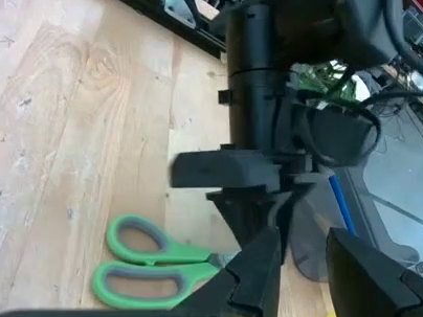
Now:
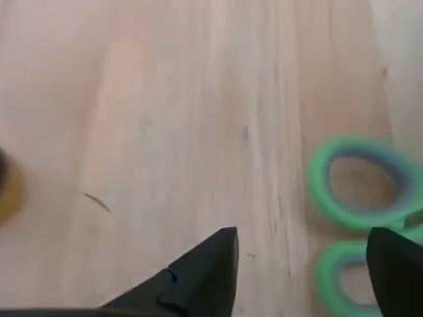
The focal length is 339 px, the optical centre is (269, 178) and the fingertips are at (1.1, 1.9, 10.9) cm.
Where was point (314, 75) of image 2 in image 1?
[124, 186]
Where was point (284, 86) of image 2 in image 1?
[103, 188]
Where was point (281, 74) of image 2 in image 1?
[102, 182]
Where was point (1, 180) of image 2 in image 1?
out of view
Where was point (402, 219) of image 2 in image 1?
[153, 261]
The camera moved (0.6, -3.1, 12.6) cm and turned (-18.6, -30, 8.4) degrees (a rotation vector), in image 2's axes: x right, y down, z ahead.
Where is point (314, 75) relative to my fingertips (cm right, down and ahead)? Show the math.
In image 1: (124, 186)
Lens distortion: small, but the parallax is too slight for a reliable depth
Depth ≈ 17.4 cm
Right of the camera = (x - centre x) * depth / focal length = (314 - 269) * 17.4 / 339 = 2.3 cm
Down from the camera = (y - centre y) * depth / focal length = (75 - 178) * 17.4 / 339 = -5.3 cm
From the fingertips = (right, down, depth) - fingertips = (2.3, -5.3, 17.4) - (1.1, 1.9, 10.9) = (1.2, -7.2, 6.5) cm
Between the fingers? no
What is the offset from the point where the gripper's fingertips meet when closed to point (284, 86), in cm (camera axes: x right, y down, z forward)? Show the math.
In image 1: (103, 188)
Lens distortion: small
Corrected for the turn = (103, 188) rotated by (18.6, 30, -8.4) degrees = (286, 88)
Parallax in x = 286 - 284 = 2 px, too small to triangulate
Depth ≈ 16.9 cm
Right of the camera = (x - centre x) * depth / focal length = (284 - 269) * 16.9 / 339 = 0.7 cm
Down from the camera = (y - centre y) * depth / focal length = (86 - 178) * 16.9 / 339 = -4.6 cm
From the fingertips = (right, down, depth) - fingertips = (0.7, -4.6, 16.9) - (1.1, 1.9, 10.9) = (-0.4, -6.5, 6.0) cm
Between the fingers? no
